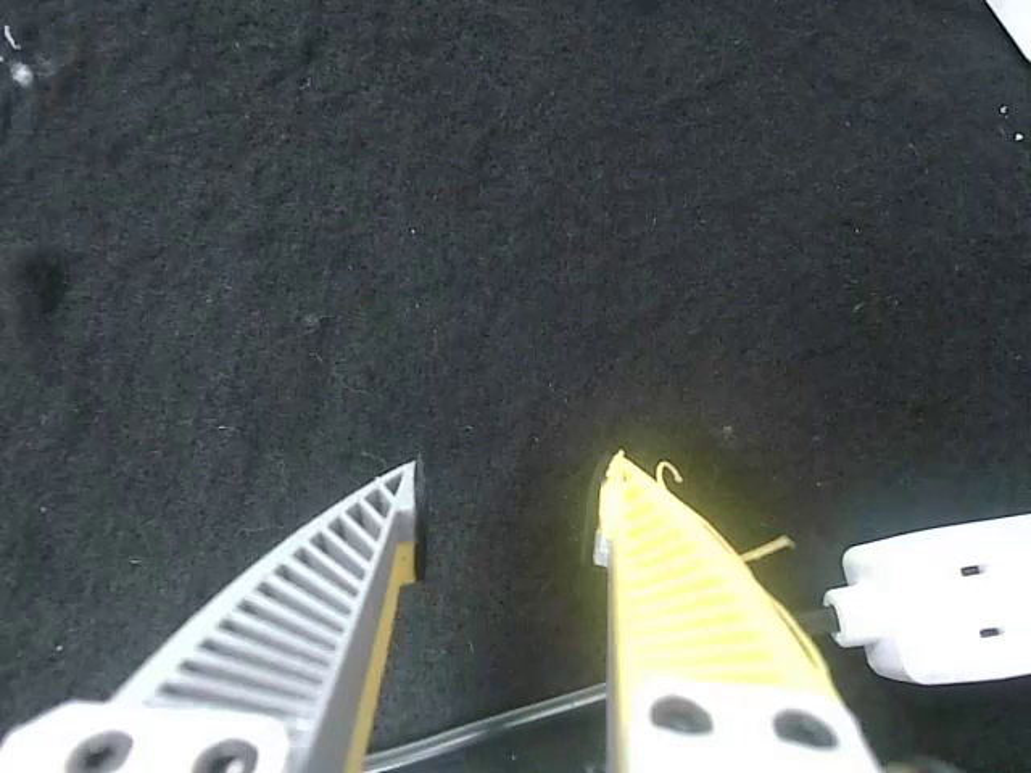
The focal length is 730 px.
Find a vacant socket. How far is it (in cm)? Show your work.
Location: (946, 593)
Opposite edges: (923, 532), (942, 684)
Apparent size = √((942 - 923)² + (684 - 532)²) = 153 px
Actual size ≈ 2.9 cm
Depth = focal length × actual size / apparent size = 730 × 2.9 / 153 = 13.8 cm
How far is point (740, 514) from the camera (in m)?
0.17
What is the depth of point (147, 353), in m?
0.18
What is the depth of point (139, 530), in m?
0.17
